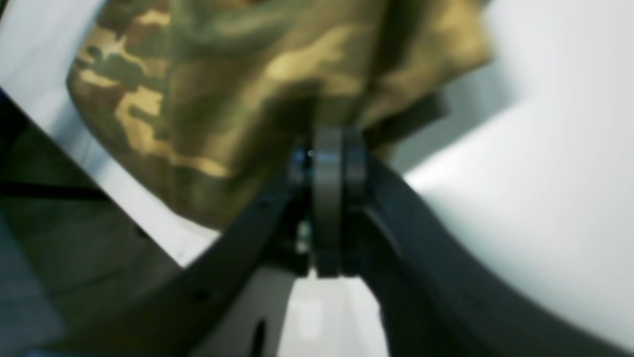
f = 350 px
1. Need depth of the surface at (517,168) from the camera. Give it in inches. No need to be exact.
About 5in
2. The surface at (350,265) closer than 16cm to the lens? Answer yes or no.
Yes
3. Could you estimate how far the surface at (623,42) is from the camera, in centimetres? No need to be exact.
About 11cm
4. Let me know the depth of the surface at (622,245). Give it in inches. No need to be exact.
About 4in
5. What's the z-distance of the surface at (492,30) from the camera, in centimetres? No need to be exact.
About 13cm
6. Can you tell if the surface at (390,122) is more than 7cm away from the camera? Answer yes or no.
Yes
